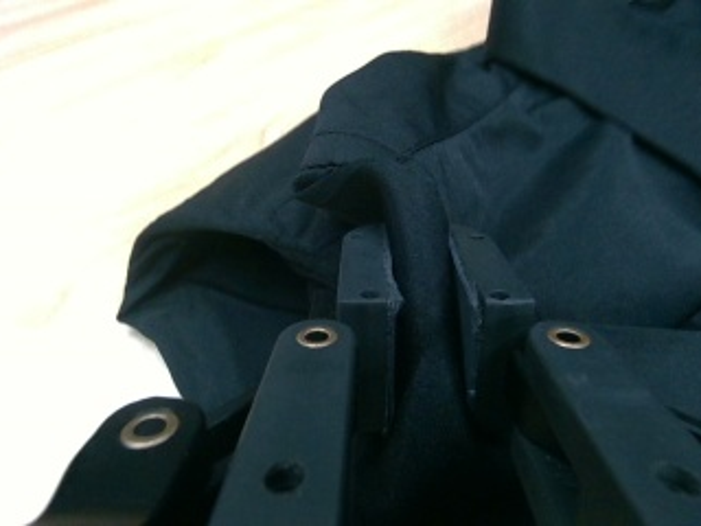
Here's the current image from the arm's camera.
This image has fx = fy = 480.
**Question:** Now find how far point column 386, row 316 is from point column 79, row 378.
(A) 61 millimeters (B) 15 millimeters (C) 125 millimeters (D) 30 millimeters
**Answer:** (C)

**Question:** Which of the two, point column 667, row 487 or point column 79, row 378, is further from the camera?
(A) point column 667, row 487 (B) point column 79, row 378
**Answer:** (B)

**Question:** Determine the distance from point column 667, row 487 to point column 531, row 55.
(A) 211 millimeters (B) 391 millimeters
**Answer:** (A)

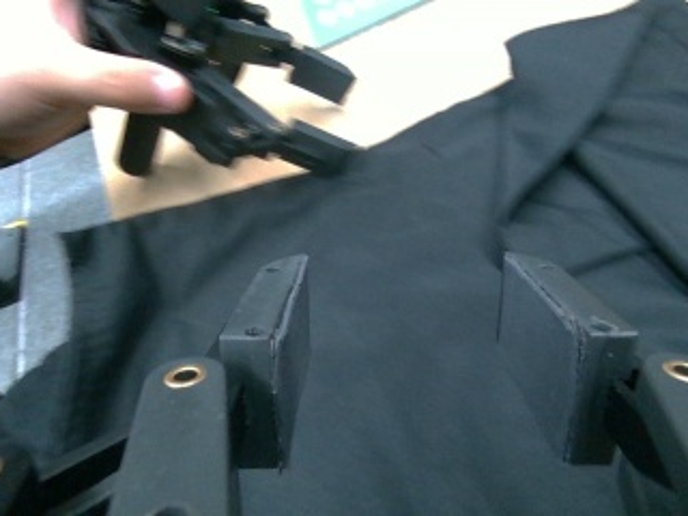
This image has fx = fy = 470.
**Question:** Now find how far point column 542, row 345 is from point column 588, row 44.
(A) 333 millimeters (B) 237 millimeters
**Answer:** (B)

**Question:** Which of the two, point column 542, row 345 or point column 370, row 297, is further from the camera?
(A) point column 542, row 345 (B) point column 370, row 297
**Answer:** (B)

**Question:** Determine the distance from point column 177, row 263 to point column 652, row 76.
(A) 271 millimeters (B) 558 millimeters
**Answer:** (A)

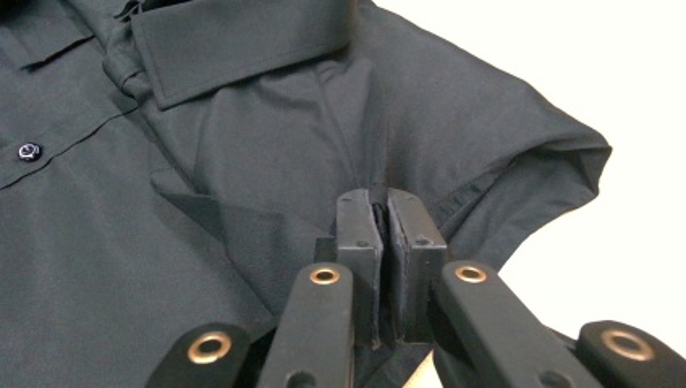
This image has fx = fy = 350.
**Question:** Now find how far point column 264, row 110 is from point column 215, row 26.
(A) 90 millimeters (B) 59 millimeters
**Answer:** (B)

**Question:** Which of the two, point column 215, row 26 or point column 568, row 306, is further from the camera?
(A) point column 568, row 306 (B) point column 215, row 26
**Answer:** (B)

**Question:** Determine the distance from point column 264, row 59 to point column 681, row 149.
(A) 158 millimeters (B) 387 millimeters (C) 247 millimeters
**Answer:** (C)

